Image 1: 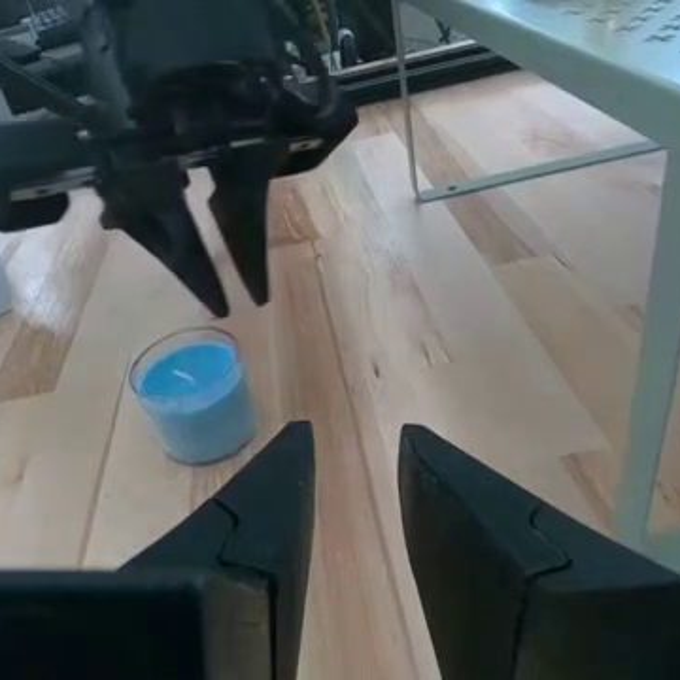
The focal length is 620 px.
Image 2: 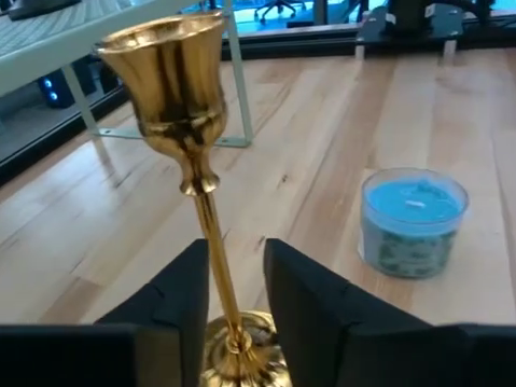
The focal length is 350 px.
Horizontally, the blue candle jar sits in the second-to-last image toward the left.
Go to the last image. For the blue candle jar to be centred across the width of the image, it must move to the left.
